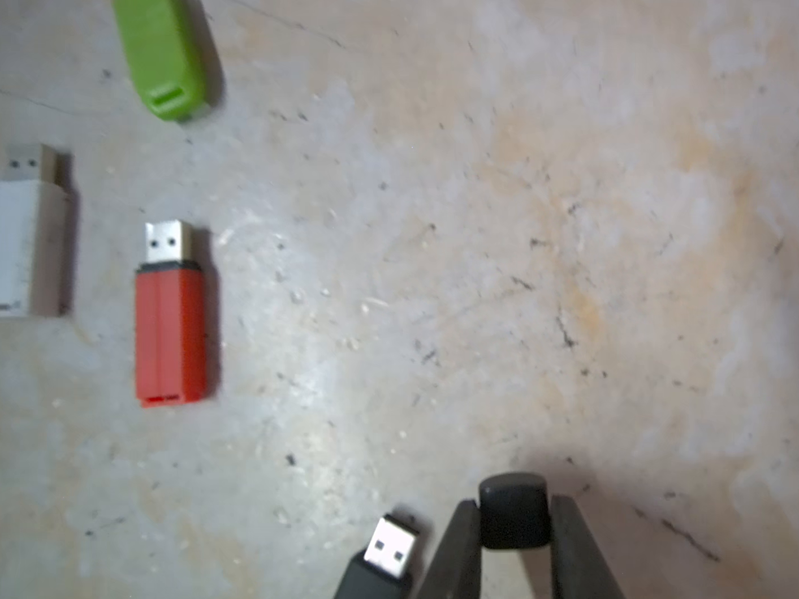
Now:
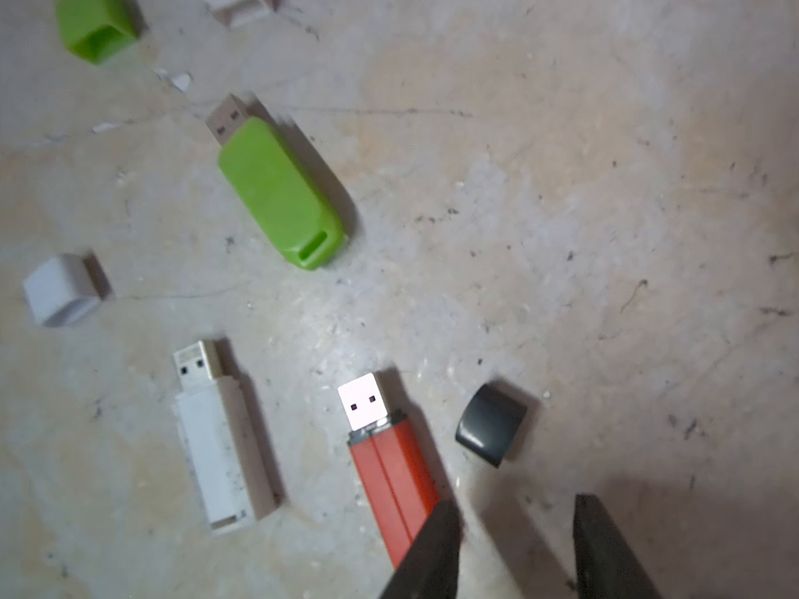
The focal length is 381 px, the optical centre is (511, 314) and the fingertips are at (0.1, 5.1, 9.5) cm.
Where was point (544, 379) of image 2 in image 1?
[328, 278]
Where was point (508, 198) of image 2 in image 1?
[350, 122]
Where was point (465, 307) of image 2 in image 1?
[284, 197]
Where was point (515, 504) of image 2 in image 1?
[268, 376]
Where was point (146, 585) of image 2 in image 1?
out of view
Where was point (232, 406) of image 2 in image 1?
[48, 211]
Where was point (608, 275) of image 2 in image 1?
[407, 211]
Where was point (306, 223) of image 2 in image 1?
[169, 76]
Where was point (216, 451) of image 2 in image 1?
[14, 242]
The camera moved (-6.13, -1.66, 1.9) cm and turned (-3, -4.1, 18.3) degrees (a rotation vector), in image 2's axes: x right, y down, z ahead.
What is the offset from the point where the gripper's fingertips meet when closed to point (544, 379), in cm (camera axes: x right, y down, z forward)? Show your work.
In image 1: (328, 278)
Lens distortion: small
Without the rotation = (328, 278) rotated by (3, 4.1, -18.3) degrees = (355, 313)
Shift in x = 355 − 544 = -189 px
Pixels from centre = 355 − 511 = -156 px
Depth = (focal length × move right − pixels from centre × move ahead) / shift = (381 × (-6.13) − (-156) × 1.9) / (-189) = (-2335.53 − (-296.4)) / (-189) = -2039.13 / (-189) = 10.8 cm
Right of the camera = (x − centre x) × depth / focal length = (544 − 511) × 10.8 / 381 = 0.9 cm
Down from the camera = (y − centre y) × depth / focal length = (379 − 314) × 10.8 / 381 = 1.8 cm
From the fingertips = (right, down, depth) − fingertips = (0.9, 1.8, 10.8) − (0.1, 5.1, 9.5) = (0.8, -3.3, 1.3) cm
Between the fingers? no
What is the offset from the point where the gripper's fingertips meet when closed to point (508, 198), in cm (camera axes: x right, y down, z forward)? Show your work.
In image 1: (350, 122)
Lens distortion: small
Without the rotation = (350, 122) rotated by (3, 4.1, -18.3) degrees = (323, 160)
Shift in x = 323 − 508 = -185 px
Pixels from centre = 323 − 511 = -188 px
Depth = (focal length × move right − pixels from centre × move ahead) / shift = (381 × (-6.13) − (-188) × 1.9) / (-185) = (-2335.53 − (-357.2)) / (-185) = -1978.33 / (-185) = 10.7 cm
Right of the camera ≈ -0.1 cm
Down from the camera ≈ -3.0 cm
From the fingertips = (right, down, depth) − fingertips = (-0.1, -3.0, 10.7) − (0.1, 5.1, 9.5) = (-0.2, -8.1, 1.2) cm
Between the fingers? no
